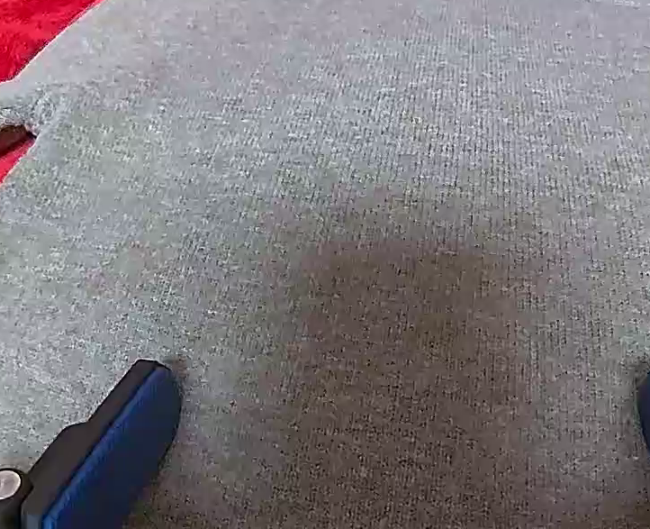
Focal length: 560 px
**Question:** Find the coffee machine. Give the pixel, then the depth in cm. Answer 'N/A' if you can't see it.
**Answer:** N/A

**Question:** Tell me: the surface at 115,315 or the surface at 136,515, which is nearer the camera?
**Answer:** The surface at 136,515.

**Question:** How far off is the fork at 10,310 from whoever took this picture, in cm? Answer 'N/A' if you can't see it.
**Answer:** N/A

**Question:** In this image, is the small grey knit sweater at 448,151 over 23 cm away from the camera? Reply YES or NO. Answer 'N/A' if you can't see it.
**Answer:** NO.

